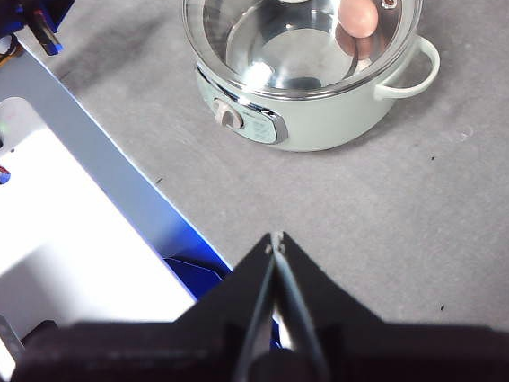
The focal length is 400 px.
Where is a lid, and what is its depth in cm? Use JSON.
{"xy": [301, 18], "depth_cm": 52.6}
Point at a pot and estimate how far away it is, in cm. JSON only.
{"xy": [323, 116], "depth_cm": 39.5}
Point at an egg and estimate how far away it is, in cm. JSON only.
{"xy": [359, 13], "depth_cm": 45.4}
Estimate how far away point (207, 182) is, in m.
0.491
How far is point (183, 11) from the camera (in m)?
0.427
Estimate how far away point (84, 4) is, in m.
0.618
